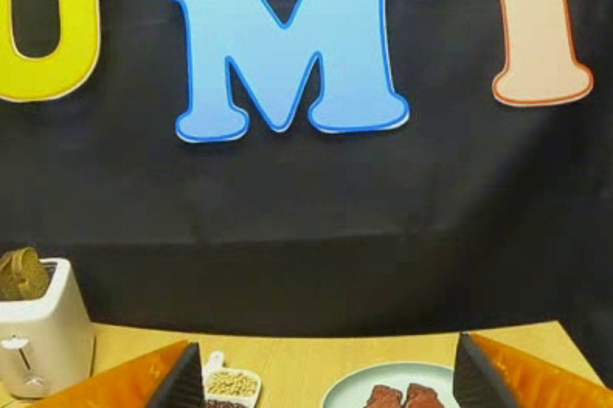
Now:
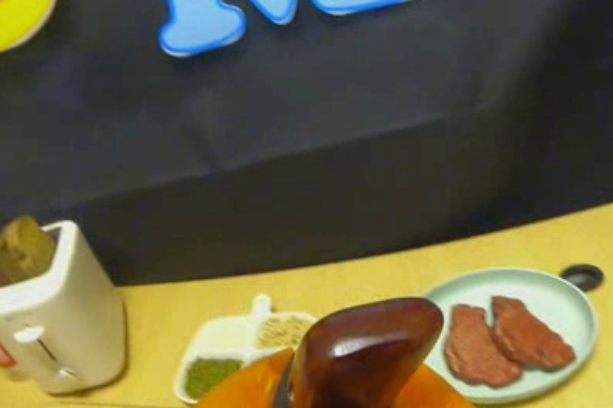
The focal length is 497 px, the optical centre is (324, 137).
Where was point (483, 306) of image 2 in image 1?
[400, 389]
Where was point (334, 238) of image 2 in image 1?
[288, 315]
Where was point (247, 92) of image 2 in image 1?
[239, 182]
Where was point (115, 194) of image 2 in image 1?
[109, 245]
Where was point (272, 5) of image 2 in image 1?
[274, 115]
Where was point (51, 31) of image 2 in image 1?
[84, 95]
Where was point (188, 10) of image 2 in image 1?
[203, 104]
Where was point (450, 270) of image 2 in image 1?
[382, 358]
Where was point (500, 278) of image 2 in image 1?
[422, 370]
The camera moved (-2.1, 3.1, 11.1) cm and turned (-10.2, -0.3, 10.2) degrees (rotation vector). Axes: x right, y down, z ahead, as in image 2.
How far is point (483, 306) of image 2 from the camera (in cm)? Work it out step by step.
Same point in image 1: (400, 389)
Lens distortion: too large to triangulate
Depth by eye ≈ 49.6 cm
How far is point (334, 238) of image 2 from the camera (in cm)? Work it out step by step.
Same point in image 1: (288, 315)
Lens distortion: too large to triangulate
Depth by eye ≈ 68.5 cm
